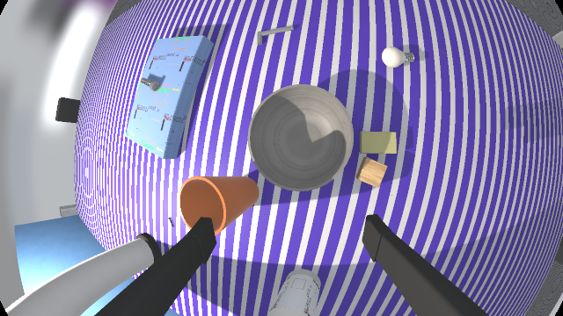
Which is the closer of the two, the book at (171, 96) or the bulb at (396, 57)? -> bulb
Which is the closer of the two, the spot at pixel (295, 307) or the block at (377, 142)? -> spot at pixel (295, 307)
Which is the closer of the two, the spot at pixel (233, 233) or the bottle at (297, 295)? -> bottle at (297, 295)
